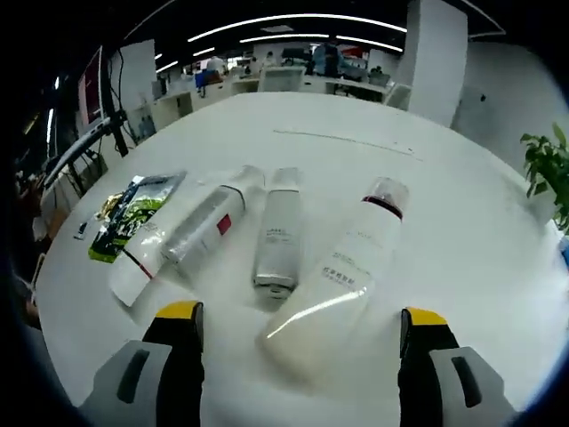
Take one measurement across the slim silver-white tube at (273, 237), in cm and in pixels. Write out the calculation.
Actual span ≈ 2.9 cm
Opposite edges: (258, 236), (300, 240)
Span in pixels = sqrt((300 - 258)^2 + (240 - 236)^2) = 42 px
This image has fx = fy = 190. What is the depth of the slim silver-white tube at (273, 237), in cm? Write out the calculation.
Distance = focal length * actual span / span in pixels = 190 * 2.9 / 42 = 13.1 cm
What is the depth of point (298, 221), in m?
0.136
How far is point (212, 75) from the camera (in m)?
1.923
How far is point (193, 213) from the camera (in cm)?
14.1
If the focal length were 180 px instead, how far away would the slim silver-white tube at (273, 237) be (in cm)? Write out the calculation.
Distance = focal length * actual span / span in pixels = 180 * 2.9 / 42 = 12.4 cm
